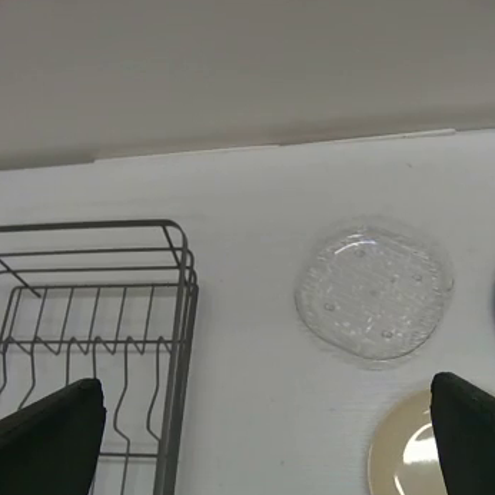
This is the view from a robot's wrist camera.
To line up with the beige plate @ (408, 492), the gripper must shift right.
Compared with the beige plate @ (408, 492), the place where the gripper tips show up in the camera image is higher.
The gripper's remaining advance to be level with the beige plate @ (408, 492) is 11 centimetres.
